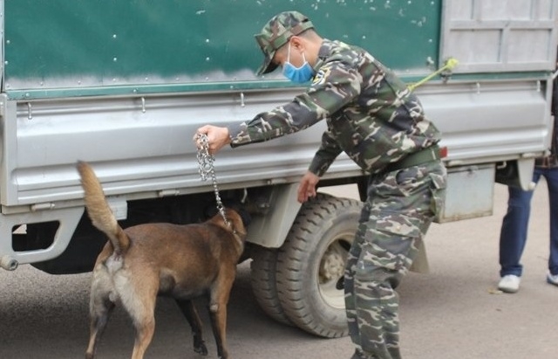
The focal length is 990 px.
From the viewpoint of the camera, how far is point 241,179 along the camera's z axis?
484 cm

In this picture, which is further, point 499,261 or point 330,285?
point 499,261

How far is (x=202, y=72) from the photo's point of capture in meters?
4.70

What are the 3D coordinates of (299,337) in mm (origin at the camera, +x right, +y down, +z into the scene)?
(115, 890, 5602)

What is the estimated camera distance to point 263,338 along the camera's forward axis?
5590 mm

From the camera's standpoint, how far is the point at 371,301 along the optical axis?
4.34m

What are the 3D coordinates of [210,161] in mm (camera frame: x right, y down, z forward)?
(-316, -85, 4590)

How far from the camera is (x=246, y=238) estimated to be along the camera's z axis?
528cm

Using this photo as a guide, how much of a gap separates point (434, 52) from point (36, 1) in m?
2.41

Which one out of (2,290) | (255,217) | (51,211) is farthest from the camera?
(2,290)

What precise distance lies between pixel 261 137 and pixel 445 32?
6.25 feet

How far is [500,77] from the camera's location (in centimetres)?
590

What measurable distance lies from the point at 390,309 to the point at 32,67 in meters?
1.85

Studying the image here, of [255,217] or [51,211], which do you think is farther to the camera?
[255,217]

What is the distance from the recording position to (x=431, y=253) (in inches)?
301

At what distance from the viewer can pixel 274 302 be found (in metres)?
5.44

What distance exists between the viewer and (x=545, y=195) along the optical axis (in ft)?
33.0

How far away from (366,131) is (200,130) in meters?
0.74

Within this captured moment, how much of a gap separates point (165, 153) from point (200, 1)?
0.73m

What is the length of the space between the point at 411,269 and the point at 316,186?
0.90m

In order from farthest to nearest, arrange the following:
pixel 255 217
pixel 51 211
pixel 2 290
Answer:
pixel 2 290 → pixel 255 217 → pixel 51 211

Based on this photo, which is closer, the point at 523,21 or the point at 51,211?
the point at 51,211

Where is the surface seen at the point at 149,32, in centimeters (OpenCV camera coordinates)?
(-58, -66, 449)
